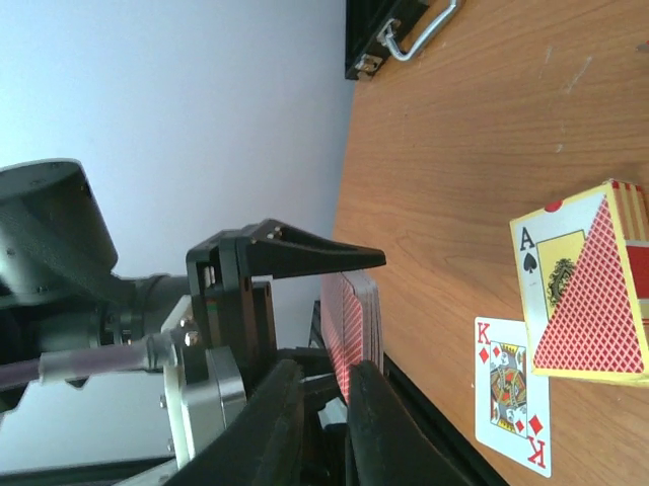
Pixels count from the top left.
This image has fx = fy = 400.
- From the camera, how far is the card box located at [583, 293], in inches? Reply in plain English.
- Relative to the camera, the card box located at [583, 293] sits at a depth of 7.6in.
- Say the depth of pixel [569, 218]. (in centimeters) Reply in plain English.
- Looking through the camera, pixel [569, 218] is about 20.4cm away.
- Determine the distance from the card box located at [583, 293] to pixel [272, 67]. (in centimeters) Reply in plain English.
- A straight line from the card box located at [583, 293] to pixel [272, 67] would be 50.4cm long.
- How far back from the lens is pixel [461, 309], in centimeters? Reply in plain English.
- The z-distance from the camera to pixel [461, 309] is 31.1cm.
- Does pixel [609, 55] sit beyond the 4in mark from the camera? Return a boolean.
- true
